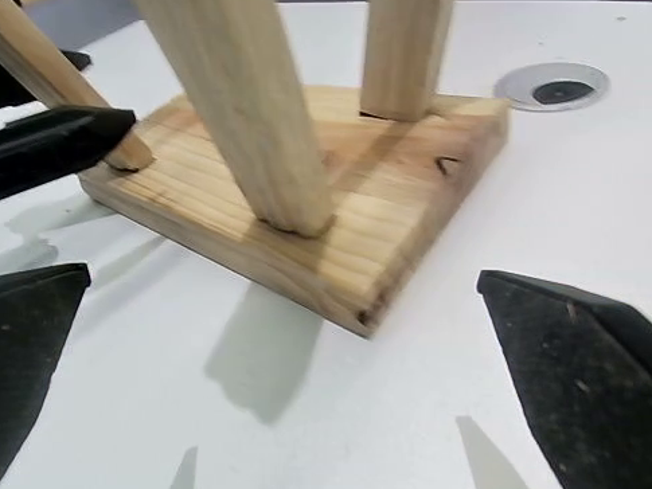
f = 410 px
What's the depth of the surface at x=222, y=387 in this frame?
Maybe 149mm.
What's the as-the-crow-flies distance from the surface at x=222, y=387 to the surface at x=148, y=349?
It's about 42mm.
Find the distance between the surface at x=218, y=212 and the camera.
194mm or so.
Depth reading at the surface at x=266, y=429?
It's 135mm away.
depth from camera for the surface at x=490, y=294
It's about 98mm away.
